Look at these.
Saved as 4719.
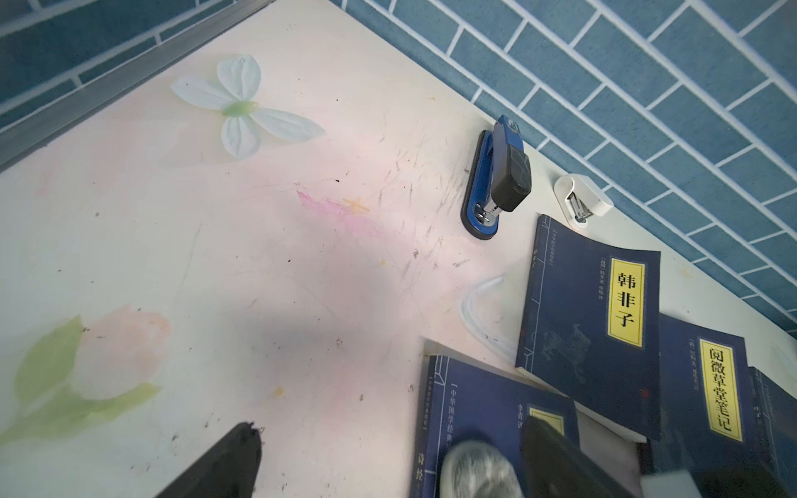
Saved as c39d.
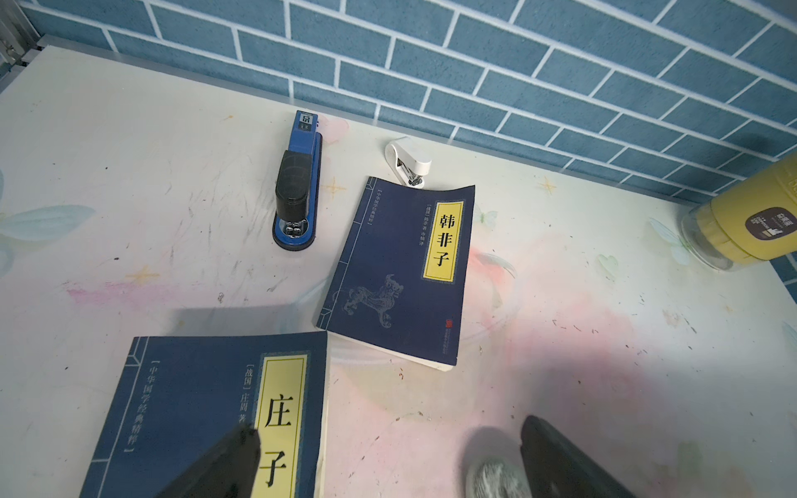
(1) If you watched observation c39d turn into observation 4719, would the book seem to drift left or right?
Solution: right
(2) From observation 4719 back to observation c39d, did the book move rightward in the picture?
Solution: no
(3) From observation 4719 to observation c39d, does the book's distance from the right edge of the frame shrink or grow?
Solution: grow
